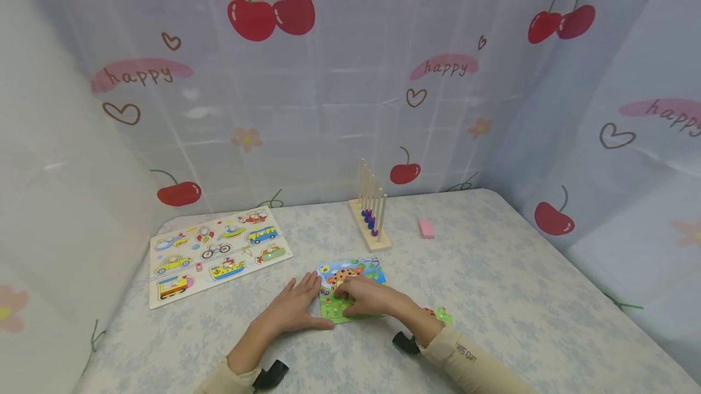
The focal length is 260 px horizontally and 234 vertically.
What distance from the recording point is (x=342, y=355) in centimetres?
45.8

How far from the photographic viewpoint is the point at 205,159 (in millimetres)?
642

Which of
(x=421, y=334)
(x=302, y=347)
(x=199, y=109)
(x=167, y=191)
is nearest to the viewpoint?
(x=421, y=334)

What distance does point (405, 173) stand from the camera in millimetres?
784

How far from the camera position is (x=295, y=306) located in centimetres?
46.8

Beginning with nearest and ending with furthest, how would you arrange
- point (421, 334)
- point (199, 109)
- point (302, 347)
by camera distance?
1. point (421, 334)
2. point (302, 347)
3. point (199, 109)

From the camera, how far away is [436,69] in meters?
0.586

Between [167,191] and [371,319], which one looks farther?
[167,191]

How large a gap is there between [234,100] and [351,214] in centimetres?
42.0

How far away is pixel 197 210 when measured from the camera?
733 mm

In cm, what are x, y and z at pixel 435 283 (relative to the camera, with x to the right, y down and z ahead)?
(19.2, 21.2, 57.5)

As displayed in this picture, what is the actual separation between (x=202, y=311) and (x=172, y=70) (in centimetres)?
51.8

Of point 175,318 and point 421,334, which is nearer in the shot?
point 421,334

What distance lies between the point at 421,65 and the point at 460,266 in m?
0.514

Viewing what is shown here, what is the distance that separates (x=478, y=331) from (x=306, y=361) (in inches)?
12.66

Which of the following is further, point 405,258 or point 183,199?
point 183,199

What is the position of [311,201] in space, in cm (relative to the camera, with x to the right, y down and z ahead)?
(-10.8, 1.4, 77.7)

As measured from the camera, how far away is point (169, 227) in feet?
2.291

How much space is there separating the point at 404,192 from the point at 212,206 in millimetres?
573

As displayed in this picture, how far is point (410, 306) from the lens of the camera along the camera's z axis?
0.427 meters

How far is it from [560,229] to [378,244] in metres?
0.457

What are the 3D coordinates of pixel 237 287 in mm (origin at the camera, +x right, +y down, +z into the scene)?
(-238, 216, 561)

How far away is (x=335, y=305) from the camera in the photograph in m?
0.527
